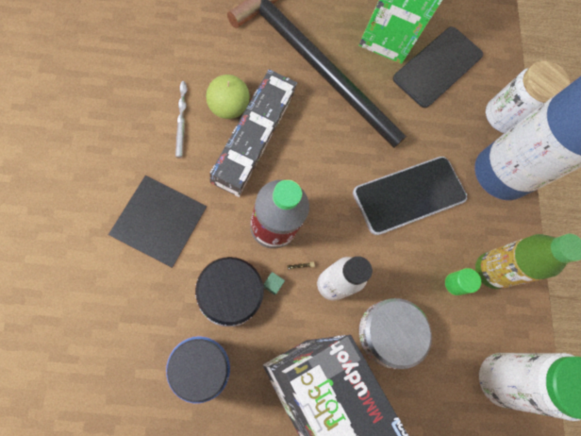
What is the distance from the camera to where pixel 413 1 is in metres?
0.620

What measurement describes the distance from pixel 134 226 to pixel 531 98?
22.04 inches

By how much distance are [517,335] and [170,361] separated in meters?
0.462

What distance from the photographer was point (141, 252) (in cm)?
58.9

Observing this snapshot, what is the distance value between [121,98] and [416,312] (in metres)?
0.501

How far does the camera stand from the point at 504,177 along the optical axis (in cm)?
64.7

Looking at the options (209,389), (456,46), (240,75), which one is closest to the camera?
(209,389)

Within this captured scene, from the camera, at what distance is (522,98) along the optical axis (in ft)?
2.124

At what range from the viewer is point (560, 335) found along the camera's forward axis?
4.692 ft

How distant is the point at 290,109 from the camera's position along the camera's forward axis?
68.2 cm

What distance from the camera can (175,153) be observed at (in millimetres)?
627

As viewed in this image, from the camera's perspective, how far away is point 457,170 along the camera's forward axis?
69.5 cm

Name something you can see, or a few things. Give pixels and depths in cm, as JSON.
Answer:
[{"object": "phone", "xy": [409, 195], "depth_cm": 66.3}, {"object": "can", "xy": [395, 333], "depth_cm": 57.7}, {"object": "cylinder", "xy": [463, 282], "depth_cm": 60.8}, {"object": "tile", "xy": [157, 221], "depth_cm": 60.2}]

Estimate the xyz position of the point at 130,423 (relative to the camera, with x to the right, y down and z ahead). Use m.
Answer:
(-0.191, 0.244, 0.533)

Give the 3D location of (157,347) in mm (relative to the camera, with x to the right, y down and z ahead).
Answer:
(-166, 162, 561)

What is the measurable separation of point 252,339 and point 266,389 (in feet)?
0.205

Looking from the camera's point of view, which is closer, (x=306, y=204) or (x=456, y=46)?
(x=306, y=204)

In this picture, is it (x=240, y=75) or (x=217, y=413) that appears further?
(x=240, y=75)
